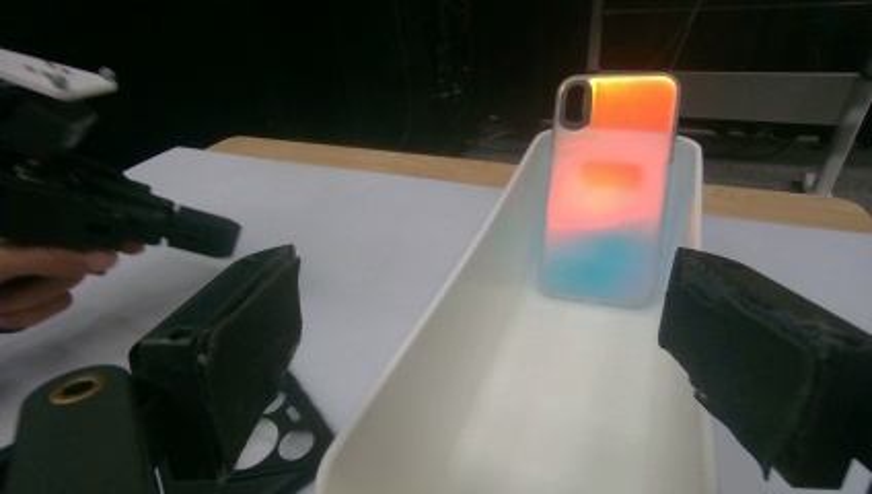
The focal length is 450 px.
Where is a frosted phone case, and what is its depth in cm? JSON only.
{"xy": [615, 110], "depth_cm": 28.1}
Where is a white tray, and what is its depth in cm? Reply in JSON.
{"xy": [531, 396], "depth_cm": 24.4}
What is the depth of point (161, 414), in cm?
6.3
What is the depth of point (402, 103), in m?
1.557
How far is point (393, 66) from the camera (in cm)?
147.5
